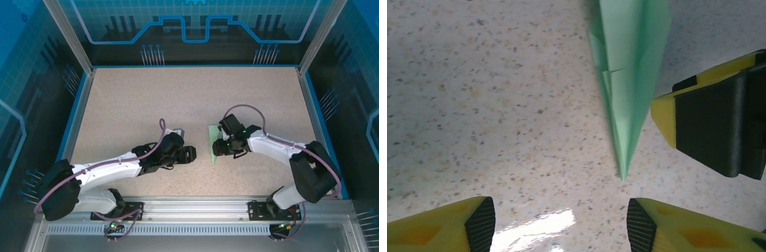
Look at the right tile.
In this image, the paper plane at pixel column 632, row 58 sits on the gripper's right.
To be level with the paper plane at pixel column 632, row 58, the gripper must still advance 0.153 meters.
